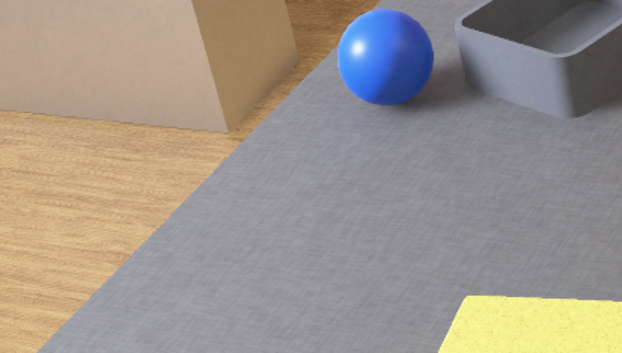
Input: Compute the depth of the ball at (386, 58) in camera coordinates.
Output: Maybe 1070 mm.
Input: Guess how far the tray at (568, 20) is from the lens.
Output: Its depth is about 1143 mm.
Input: In this picture, how far from the camera is the spot at (466, 125)?
Output: 1067 mm.
Input: The spot at (360, 50) is it farther from camera than the spot at (490, 350)?
Output: Yep
